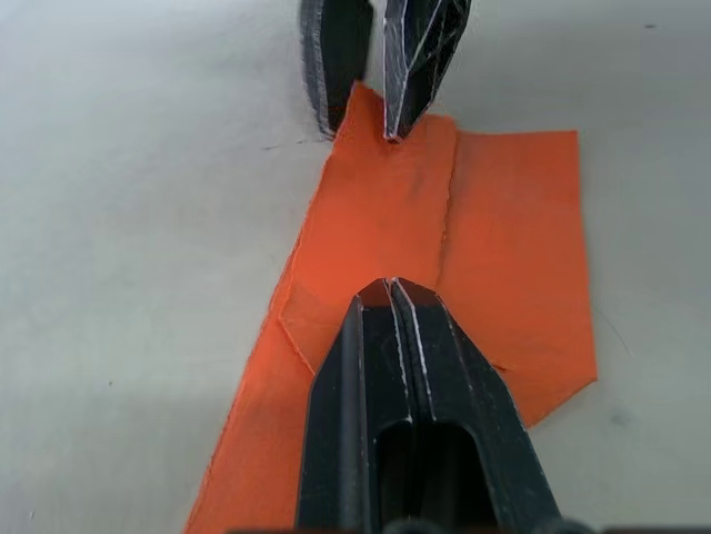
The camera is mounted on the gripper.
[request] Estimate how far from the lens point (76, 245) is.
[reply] 0.132 m.
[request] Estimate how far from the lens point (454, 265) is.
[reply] 0.109 m.
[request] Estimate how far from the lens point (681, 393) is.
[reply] 0.091 m.
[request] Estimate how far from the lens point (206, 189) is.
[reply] 0.140 m.
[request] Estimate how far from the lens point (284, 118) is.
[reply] 0.157 m.
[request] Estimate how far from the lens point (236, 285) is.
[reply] 0.116 m.
